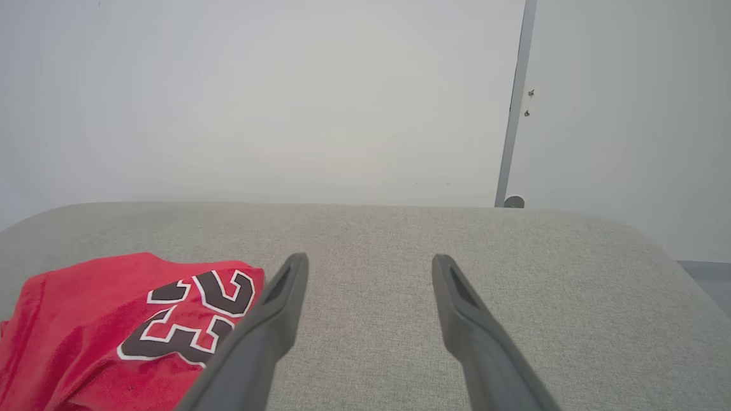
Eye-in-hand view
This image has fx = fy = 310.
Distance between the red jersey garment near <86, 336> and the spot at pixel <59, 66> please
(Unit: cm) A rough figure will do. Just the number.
72
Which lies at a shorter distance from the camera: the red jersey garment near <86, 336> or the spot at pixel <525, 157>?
red jersey garment near <86, 336>
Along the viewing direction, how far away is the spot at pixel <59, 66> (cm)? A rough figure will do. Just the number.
63
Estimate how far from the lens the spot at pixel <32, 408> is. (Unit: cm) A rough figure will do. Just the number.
20
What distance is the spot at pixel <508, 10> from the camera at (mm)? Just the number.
517
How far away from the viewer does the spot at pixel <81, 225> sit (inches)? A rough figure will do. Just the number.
20
